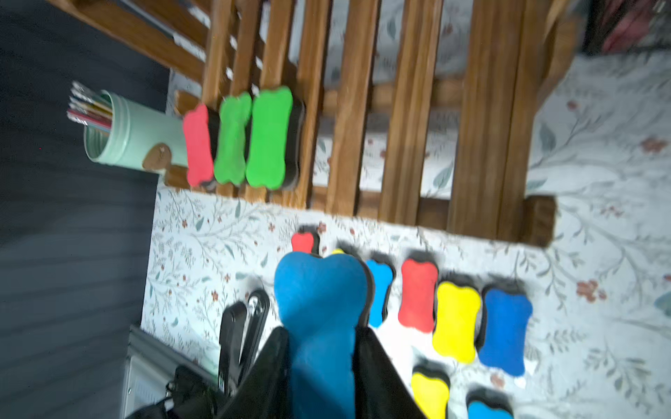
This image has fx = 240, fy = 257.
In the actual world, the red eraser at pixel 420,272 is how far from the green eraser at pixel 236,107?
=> 241 mm
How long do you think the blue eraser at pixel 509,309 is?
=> 66 mm
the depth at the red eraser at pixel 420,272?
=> 260 mm
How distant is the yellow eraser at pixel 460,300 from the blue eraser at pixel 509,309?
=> 40 mm
